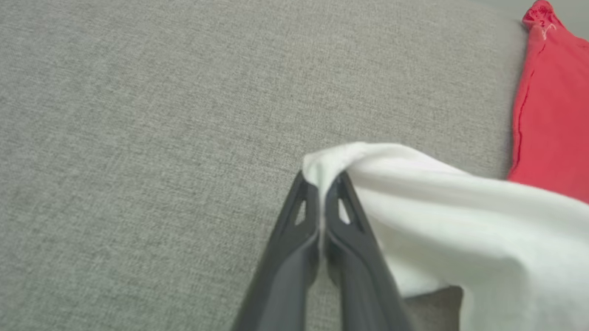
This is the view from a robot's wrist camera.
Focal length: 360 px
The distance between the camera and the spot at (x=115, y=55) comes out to 18.1 cm.
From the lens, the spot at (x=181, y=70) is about 18.2 cm away.
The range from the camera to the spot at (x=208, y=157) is 15.4 cm.
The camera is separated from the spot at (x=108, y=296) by 11.8 cm.
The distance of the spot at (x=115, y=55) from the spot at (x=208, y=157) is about 7.9 cm.
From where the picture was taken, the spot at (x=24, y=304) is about 11.3 cm away.
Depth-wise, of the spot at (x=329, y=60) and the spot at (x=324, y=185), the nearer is the spot at (x=324, y=185).
